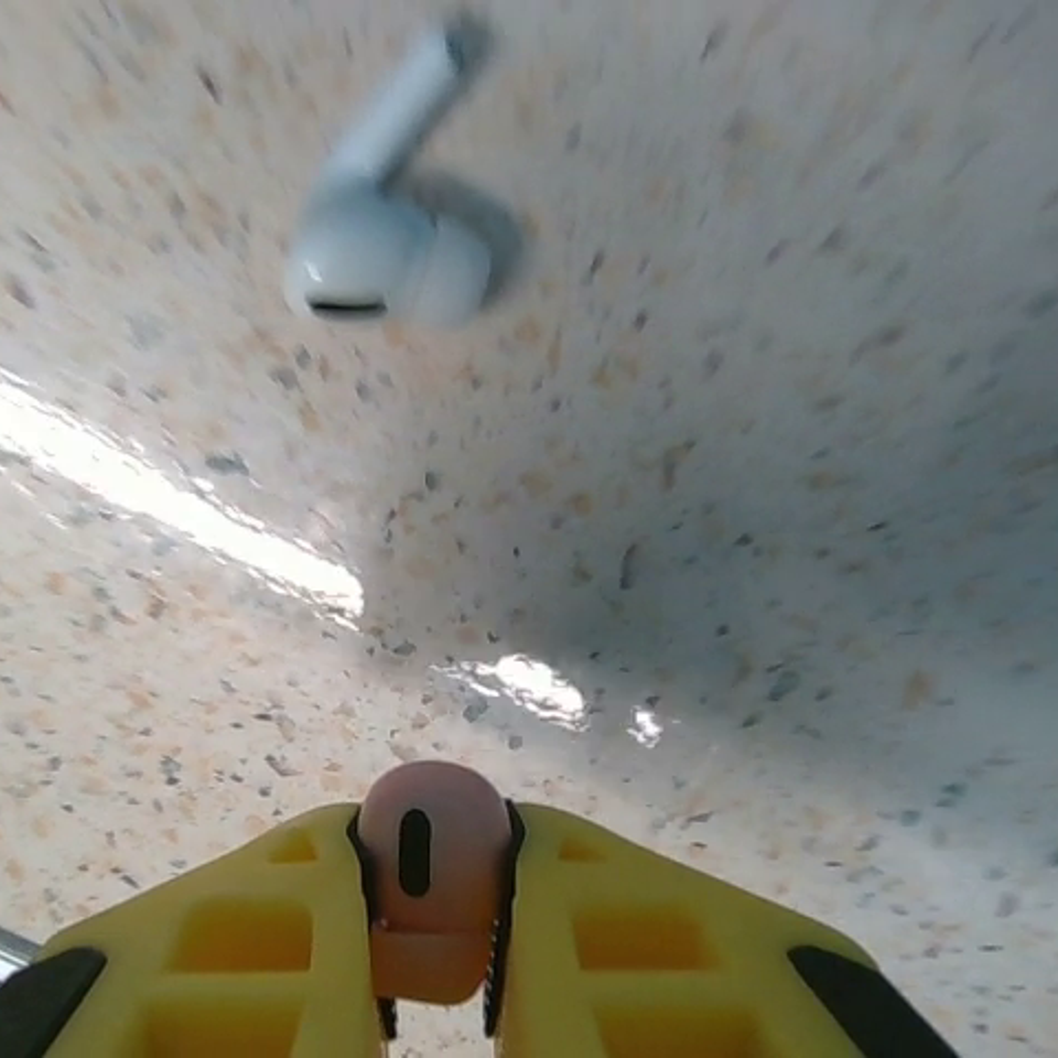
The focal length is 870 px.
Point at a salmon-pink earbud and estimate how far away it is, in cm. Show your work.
Location: (433, 825)
Endpoints: (434, 761), (434, 1001)
Size in the image = 1001 - 761 = 240 px
True size ≈ 2.2 cm
Depth = focal length · true size / size in the image = 870 · 2.2 / 240 = 8.0 cm
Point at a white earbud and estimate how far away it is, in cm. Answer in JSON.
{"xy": [369, 258], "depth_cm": 9.1}
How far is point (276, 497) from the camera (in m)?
0.115
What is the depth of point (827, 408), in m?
0.101
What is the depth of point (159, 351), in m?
0.110
